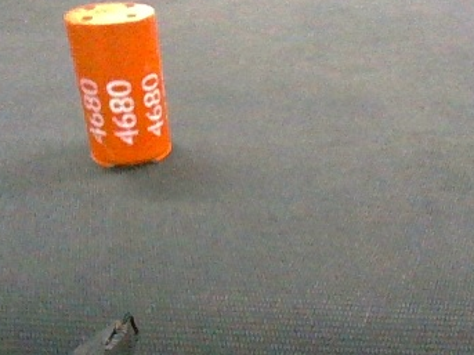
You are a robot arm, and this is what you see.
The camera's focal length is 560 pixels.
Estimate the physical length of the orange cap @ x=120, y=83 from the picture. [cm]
8.8 cm

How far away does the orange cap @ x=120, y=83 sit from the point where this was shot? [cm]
28.6 cm

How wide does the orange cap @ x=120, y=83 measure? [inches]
1.7 in

